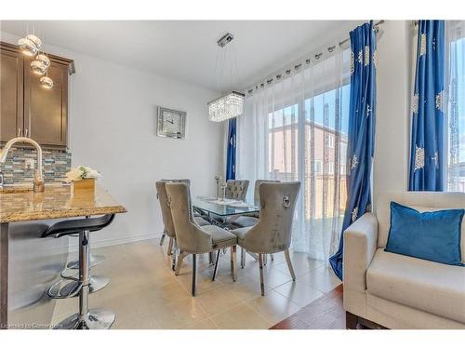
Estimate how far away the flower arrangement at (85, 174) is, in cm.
170.2
